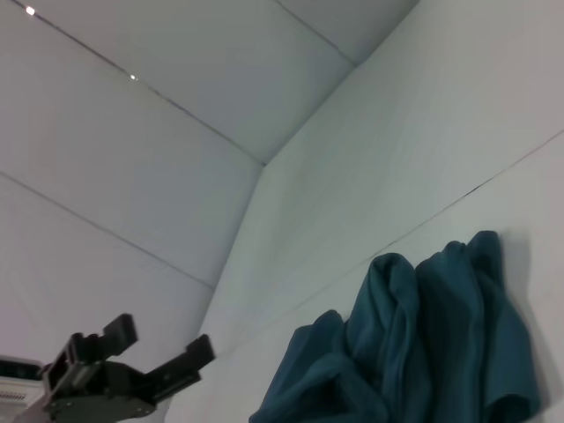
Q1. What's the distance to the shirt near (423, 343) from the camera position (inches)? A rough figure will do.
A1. 16

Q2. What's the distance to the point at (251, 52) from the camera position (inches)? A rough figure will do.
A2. 43

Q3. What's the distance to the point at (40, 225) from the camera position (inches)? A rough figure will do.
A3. 39

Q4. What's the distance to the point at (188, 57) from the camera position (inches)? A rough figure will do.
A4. 44

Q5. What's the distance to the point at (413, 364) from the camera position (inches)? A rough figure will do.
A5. 15

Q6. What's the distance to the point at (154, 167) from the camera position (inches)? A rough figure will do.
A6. 45

